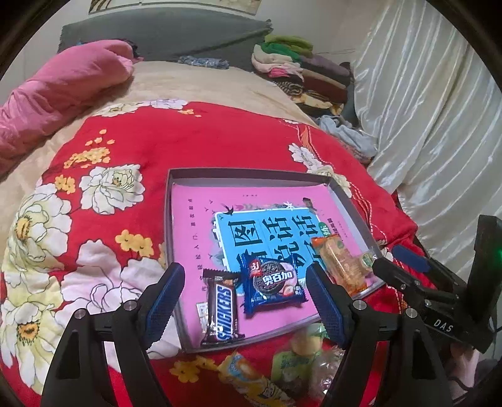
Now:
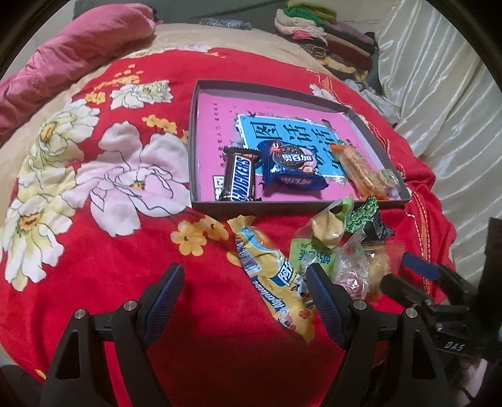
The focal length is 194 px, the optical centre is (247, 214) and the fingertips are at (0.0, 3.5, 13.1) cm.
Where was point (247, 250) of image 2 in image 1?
[236, 382]
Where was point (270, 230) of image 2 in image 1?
[253, 355]
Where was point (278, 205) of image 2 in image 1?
[260, 338]
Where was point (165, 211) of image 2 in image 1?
[160, 355]
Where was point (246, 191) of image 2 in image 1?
[230, 327]
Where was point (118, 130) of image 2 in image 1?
[93, 248]
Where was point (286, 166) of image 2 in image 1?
[267, 293]
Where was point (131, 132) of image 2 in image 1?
[107, 252]
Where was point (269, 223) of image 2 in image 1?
[252, 350]
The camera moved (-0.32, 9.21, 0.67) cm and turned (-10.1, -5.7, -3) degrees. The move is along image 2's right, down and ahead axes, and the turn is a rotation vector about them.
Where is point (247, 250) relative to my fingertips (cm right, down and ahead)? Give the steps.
Same point in image 1: (236, 382)
Lens distortion: too large to triangulate
Estimated depth ≈ 13.4 cm
Right of the camera = (x − centre x) × depth / focal length = (247 − 247) × 13.4 / 194 = 0.0 cm
Down from the camera = (y − centre y) × depth / focal length = (250 − 214) × 13.4 / 194 = 2.5 cm
Offset = (right, down, depth) − fingertips = (0.0, 2.5, 13.4) − (0.0, 3.5, 13.1) = (0.0, -1.0, 0.3) cm
If I closed now, would that point be between the fingertips? maybe
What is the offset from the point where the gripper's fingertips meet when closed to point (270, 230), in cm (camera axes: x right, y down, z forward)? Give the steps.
Same point in image 1: (253, 355)
Lens distortion: too large to triangulate
Estimated depth ≈ 16.1 cm
Right of the camera = (x − centre x) × depth / focal length = (270 − 247) × 16.1 / 194 = 1.9 cm
Down from the camera = (y − centre y) × depth / focal length = (230 − 214) × 16.1 / 194 = 1.3 cm
Offset = (right, down, depth) − fingertips = (1.9, 1.3, 16.1) − (0.0, 3.5, 13.1) = (1.9, -2.2, 3.0) cm
If I closed now, would that point be between the fingertips? no
